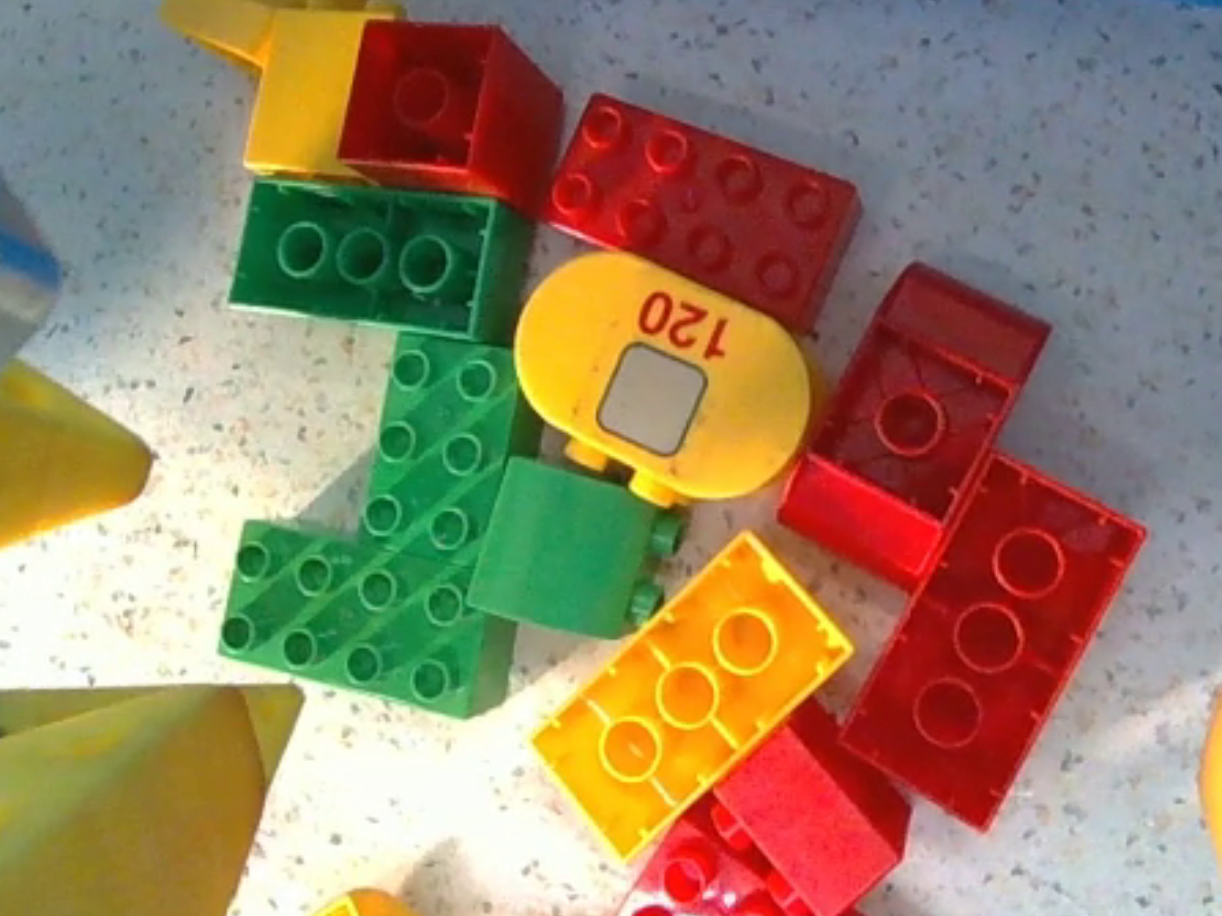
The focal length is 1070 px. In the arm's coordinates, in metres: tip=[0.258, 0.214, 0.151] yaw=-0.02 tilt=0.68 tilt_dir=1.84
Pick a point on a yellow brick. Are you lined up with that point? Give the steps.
Yellow brick: at (742, 646)
Where the gripper would land if it went straight down: (872, 626)
Error right in the picture ≈ -0.025 m
Error up in the picture ≈ -0.002 m
Picture right, in the arm's axes = (cos(yaw), sin(yaw)) = (cos(-0.02), sin(-0.02)) = (1.000, -0.020)
Picture up, in the arm's axes = (-sin(yaw), cos(yaw)) = (0.020, 1.000)
Move = error right · picture right + error up · picture up = -0.025 · (1.000, -0.020) + (-0.002) · (0.020, 1.000) = (-0.025, -0.002) m
Goal = tip + move = (0.258, 0.214) + (-0.025, -0.002) = (0.233, 0.212) m
Length of the move = √((-0.025)² + (-0.002)²) = 0.025 m
Lined up (within 0.02 m)? 0.025 ≥ 0.02, so no
